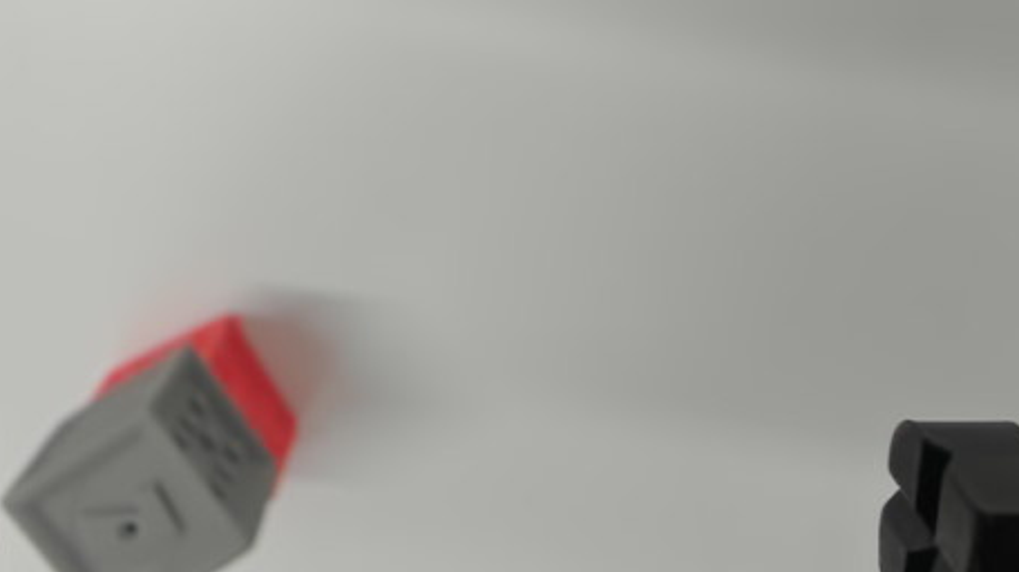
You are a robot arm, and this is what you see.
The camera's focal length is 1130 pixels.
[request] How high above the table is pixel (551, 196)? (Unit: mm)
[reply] about 0 mm
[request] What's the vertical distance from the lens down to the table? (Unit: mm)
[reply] about 399 mm
